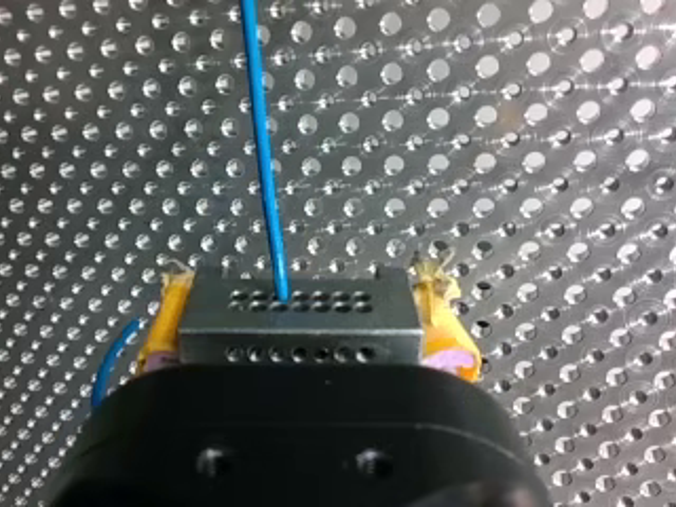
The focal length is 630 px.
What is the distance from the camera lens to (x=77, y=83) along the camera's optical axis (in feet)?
1.15

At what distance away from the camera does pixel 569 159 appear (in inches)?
11.75

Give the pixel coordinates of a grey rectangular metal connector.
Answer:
[303,341]

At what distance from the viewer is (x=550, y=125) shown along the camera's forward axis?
29.6 cm

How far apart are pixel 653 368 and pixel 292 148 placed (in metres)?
0.21

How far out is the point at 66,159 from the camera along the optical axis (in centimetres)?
36.7

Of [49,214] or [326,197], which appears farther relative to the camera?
[49,214]

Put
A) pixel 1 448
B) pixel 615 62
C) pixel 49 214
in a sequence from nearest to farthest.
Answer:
pixel 615 62 < pixel 49 214 < pixel 1 448

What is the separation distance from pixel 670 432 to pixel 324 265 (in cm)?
19.4

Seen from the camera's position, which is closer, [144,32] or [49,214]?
[144,32]

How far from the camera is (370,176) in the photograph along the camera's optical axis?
0.32 meters

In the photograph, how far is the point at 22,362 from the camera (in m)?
0.43

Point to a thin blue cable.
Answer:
(263,138)

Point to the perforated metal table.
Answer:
(9, 159)

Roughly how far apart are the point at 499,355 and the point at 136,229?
217 mm

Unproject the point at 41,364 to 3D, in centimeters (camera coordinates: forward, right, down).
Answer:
(42.4, -20.3, 7.6)

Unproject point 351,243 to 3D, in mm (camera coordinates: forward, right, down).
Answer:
(340, 7, -5)

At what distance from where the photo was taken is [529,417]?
34.4cm

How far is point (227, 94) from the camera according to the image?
33.0cm

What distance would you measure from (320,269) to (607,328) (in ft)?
0.48
